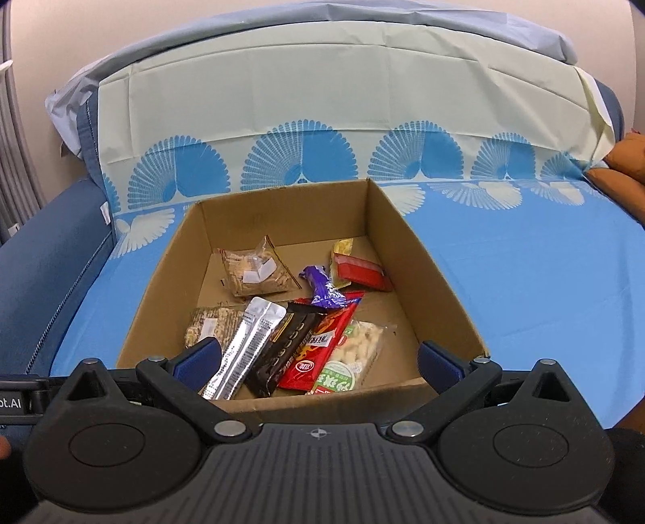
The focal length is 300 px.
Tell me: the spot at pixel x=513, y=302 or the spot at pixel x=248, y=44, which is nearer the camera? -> spot at pixel x=513, y=302
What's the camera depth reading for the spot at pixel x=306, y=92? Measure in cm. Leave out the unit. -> 59.3
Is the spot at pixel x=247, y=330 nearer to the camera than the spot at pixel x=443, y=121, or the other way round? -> spot at pixel x=247, y=330
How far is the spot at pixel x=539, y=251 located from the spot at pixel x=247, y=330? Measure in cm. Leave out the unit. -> 52.6
